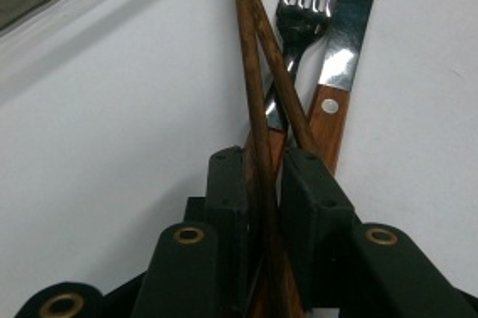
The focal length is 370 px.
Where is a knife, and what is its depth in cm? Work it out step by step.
Pixel: (352, 5)
Opposite edges: (325, 55), (357, 62)
Size in the image = sqrt((357 - 325)^2 + (62 - 55)^2) = 33 px
Actual size ≈ 1.3 cm
Depth = focal length * actual size / size in the image = 370 * 1.3 / 33 = 14.6 cm
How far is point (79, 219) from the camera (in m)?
0.125
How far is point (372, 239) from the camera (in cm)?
6.8
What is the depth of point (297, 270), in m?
0.081
